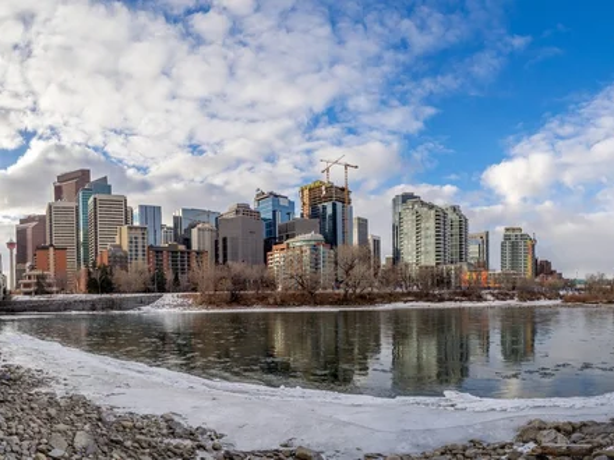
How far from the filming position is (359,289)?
77.0 metres

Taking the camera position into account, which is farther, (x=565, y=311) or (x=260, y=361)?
(x=565, y=311)

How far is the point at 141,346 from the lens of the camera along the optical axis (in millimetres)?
25320

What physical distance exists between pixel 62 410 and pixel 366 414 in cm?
575

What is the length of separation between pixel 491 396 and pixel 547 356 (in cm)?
960

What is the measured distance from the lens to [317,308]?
6312 cm

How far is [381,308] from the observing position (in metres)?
63.8

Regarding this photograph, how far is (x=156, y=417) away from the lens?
8.70 metres

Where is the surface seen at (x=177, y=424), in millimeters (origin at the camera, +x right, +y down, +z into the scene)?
(-2242, 3379, 8248)

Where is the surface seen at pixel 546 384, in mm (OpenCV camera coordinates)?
(7617, 4915, 15458)

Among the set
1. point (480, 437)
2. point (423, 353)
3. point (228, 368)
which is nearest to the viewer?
point (480, 437)

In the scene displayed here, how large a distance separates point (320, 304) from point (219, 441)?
62.6 metres

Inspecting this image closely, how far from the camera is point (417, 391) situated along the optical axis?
46.6ft

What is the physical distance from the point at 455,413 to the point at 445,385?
17.0 ft

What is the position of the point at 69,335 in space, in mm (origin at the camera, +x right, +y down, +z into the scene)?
(-16367, 7246, 32481)

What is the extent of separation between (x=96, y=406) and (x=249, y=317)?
41420mm

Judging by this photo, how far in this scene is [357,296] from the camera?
72291 mm

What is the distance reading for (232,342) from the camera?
1061 inches

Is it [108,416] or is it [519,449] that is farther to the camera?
[108,416]

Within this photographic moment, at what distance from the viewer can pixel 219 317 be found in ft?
170

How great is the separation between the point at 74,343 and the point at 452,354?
67.2ft

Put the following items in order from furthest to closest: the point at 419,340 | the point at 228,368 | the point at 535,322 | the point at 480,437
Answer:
1. the point at 535,322
2. the point at 419,340
3. the point at 228,368
4. the point at 480,437
